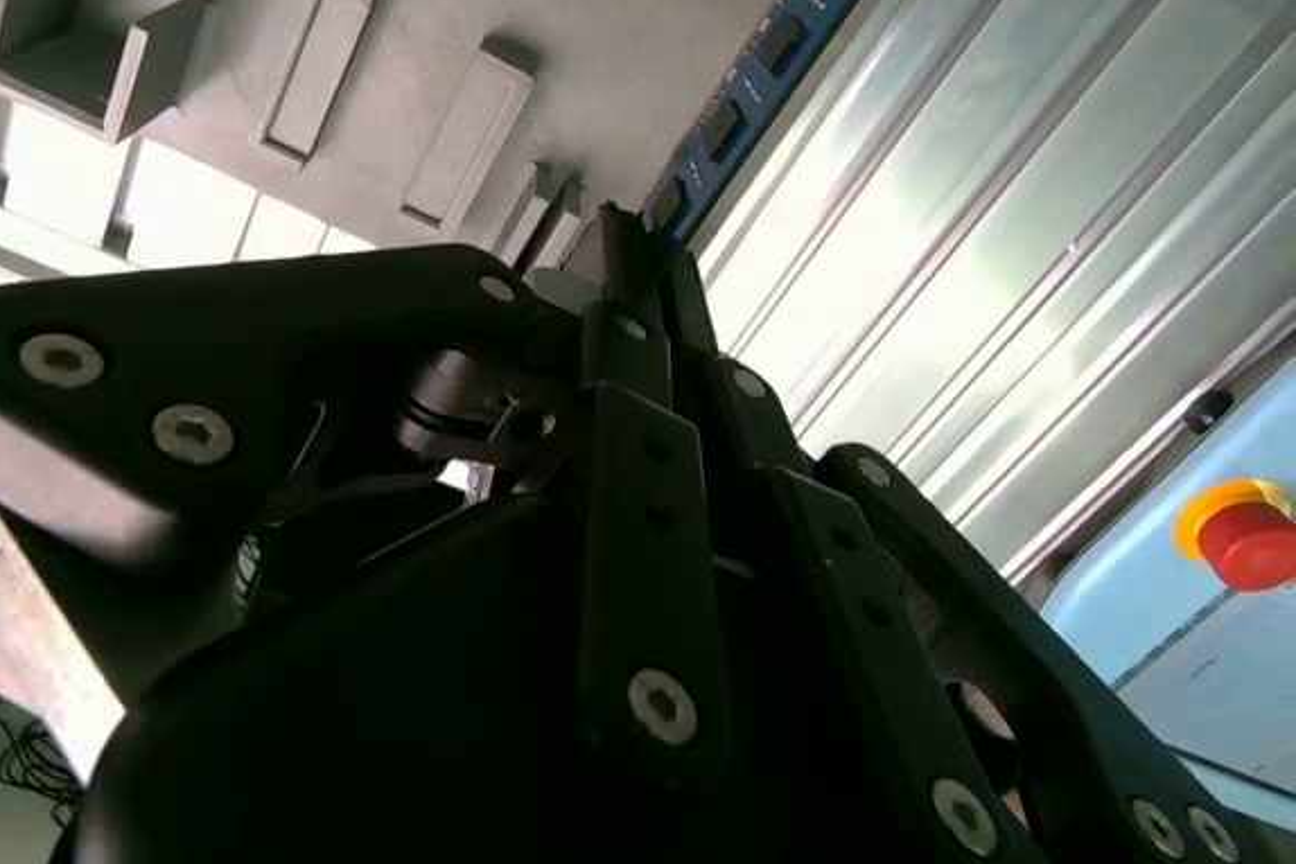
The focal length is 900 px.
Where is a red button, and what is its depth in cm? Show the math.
Pixel: (1247, 540)
Endpoints: (1246, 504), (1246, 589)
Apparent size = 589 − 504 = 85 px
Actual size ≈ 2.8 cm
Distance = focal length × actual size ÷ apparent size = 900 × 2.8 ÷ 85 = 29.6 cm
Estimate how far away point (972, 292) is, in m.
0.295
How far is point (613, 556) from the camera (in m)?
0.078
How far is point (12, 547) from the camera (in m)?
0.070
